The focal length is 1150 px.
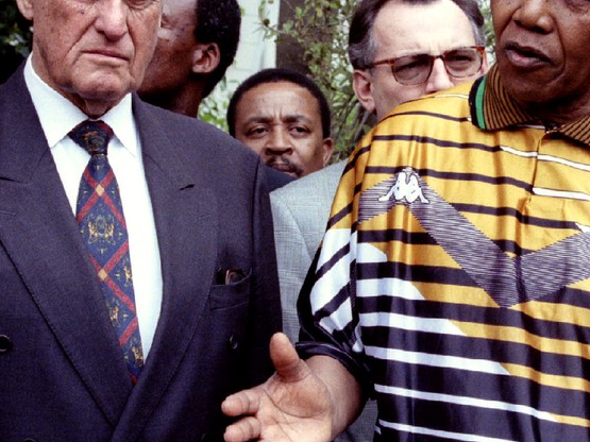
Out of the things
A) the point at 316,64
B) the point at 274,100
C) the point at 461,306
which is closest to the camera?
the point at 461,306

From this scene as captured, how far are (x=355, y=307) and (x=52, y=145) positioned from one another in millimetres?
792

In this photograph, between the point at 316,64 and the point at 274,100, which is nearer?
the point at 274,100

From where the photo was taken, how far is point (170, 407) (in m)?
2.58

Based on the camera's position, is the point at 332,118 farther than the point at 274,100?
Yes

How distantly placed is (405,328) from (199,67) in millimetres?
2416

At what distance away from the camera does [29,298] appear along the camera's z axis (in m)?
2.46

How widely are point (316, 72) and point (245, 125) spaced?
108cm

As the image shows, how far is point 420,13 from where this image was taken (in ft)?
12.1

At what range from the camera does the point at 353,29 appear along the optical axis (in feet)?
12.8

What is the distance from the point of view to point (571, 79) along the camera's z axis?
2573 millimetres

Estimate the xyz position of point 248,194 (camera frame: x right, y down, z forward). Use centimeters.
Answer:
(-12, -7, 291)

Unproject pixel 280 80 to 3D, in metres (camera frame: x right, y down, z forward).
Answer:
(-0.07, -0.62, 5.03)

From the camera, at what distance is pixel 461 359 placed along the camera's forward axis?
2.41 meters

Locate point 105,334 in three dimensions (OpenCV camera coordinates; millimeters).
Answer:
(-407, 243, 2496)

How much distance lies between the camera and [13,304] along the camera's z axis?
2.45 metres

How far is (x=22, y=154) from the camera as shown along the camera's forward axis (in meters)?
2.59

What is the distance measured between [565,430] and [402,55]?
62.9 inches

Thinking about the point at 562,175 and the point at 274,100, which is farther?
the point at 274,100

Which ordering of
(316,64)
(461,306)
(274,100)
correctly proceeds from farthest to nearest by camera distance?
(316,64), (274,100), (461,306)

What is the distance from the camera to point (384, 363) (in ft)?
8.11

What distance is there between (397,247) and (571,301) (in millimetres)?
394

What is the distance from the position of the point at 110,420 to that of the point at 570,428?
977 millimetres
